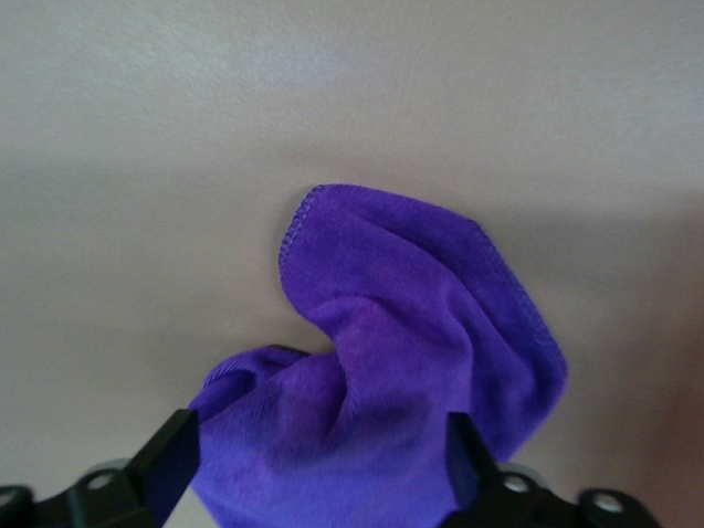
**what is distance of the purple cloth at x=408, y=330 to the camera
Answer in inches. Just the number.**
6.8

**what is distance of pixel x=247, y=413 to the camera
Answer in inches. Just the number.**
6.9

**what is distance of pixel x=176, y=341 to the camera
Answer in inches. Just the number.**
8.2

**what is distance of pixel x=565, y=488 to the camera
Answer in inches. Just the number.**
8.5

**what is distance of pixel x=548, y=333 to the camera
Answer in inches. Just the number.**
7.5

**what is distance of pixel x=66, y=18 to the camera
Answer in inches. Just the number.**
6.8

